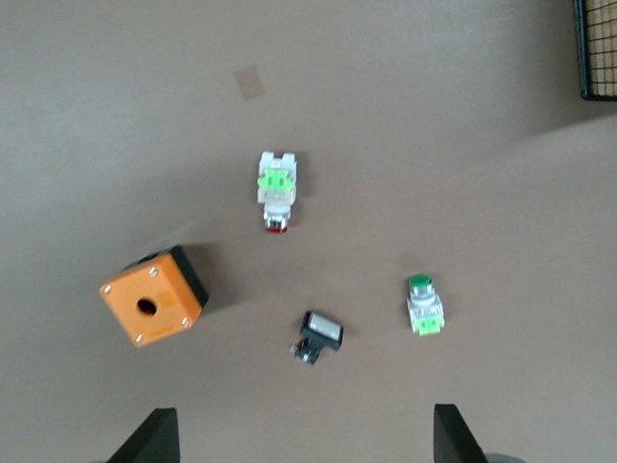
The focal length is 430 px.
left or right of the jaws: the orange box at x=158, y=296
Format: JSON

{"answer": "left"}

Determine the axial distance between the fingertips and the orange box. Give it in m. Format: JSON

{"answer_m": 0.283}

